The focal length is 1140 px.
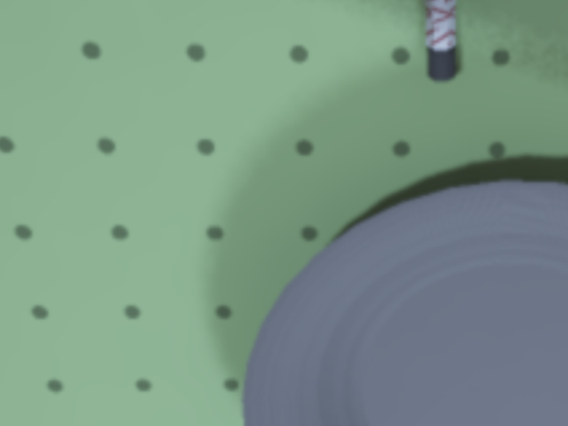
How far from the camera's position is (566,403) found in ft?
1.33

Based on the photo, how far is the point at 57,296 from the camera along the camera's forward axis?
40.9 cm

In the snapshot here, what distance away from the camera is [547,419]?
0.41 metres

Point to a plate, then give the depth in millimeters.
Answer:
(507,395), 406 millimeters

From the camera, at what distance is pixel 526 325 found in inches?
15.43
